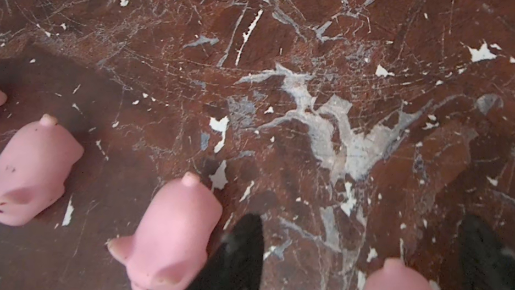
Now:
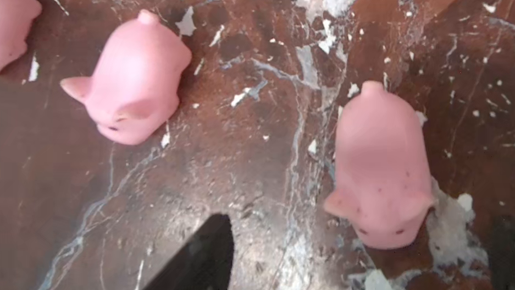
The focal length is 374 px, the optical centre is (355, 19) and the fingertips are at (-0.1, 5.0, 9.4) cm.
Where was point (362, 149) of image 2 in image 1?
out of view
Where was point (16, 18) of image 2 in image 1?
[62, 165]
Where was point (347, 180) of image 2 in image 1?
out of view
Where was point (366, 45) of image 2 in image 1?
[384, 210]
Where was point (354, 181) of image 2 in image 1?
out of view
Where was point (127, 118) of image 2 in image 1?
[166, 283]
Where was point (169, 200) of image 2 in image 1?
out of view
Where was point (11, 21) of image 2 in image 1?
[57, 168]
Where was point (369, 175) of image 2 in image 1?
out of view
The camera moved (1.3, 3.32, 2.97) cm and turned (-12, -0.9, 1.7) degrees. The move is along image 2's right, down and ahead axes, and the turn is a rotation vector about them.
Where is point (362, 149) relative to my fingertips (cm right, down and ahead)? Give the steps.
Same point in image 1: out of view, so can't triangulate
Depth ~ 11.8 cm
Right of the camera ~ 0.2 cm
Down from the camera ~ 3.8 cm
Offset = (right, down, depth) - fingertips = (0.2, 3.8, 11.8) - (-0.1, 5.0, 9.4) = (0.3, -1.2, 2.4) cm
Would closing now pinch that exact spot? no
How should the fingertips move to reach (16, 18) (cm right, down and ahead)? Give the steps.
Same point in image 1: (62, 165)
Lens distortion: small
With the camera's turn undone = (62, 165) rotated by (12, 0.9, -1.7) degrees = (91, 87)
Disparity in x = 91 - 16 = 75 px
Pixels from centre = 91 - 355 = -264 px
Depth = (focal length * move right - pixels from centre * move ahead) / disparity = (374 * 1.3 - (-264) * 2.97) / 75 = (486.2 - (-784.08)) / 75 = 1270.28 / 75 = 16.9 cm
Right of the camera = (x - centre x) * depth / focal length = (16 - 355) * 16.9 / 374 = -15.3 cm
Down from the camera = (y - centre y) * depth / focal length = (18 - 19) * 16.9 / 374 = 0.0 cm
Offset = (right, down, depth) - fingertips = (-15.3, 0.0, 16.9) - (-0.1, 5.0, 9.4) = (-15.2, -5.0, 7.5) cm
Would closing now pinch that exact spot? no
